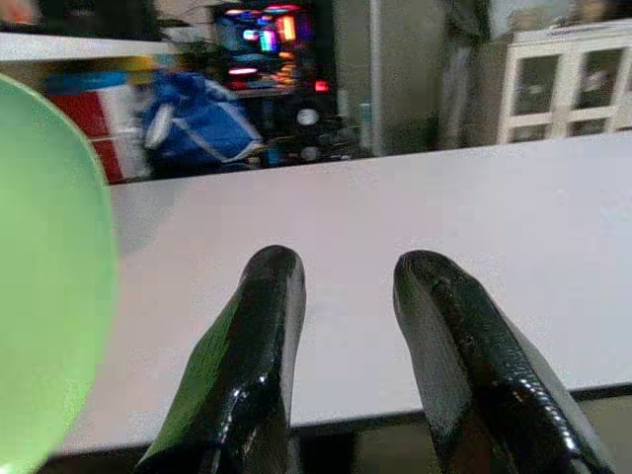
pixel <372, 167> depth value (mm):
862
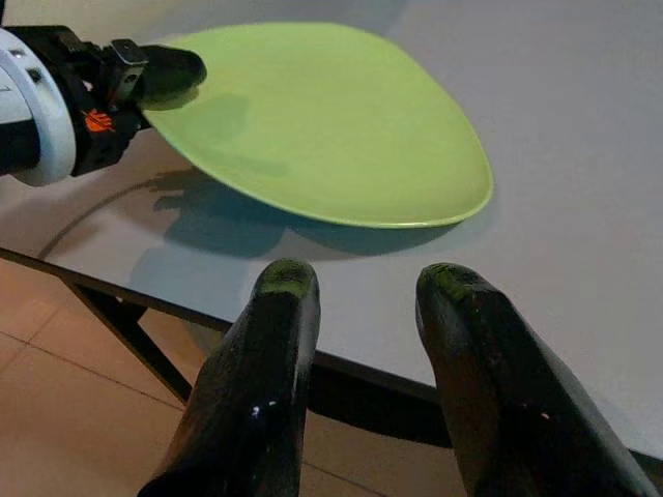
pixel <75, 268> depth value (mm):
245
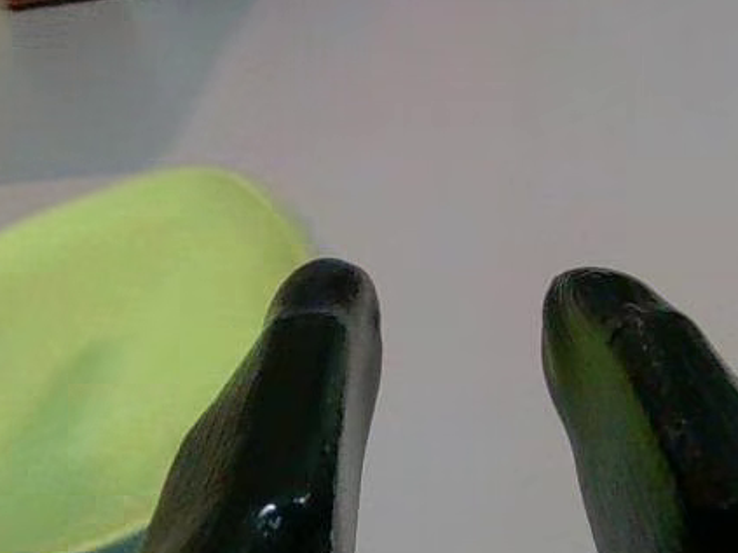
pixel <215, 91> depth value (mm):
491
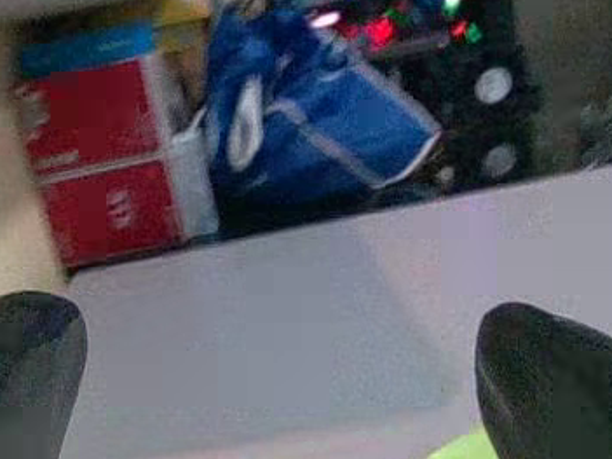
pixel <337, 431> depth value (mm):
366
